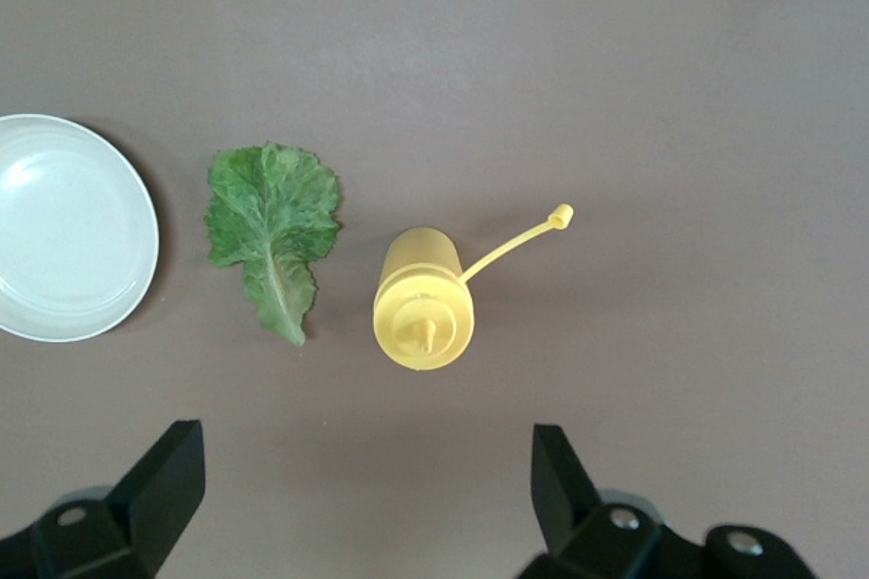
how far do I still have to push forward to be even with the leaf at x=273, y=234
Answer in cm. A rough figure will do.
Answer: 32
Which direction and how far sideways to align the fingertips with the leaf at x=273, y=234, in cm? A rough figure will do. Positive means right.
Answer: -10
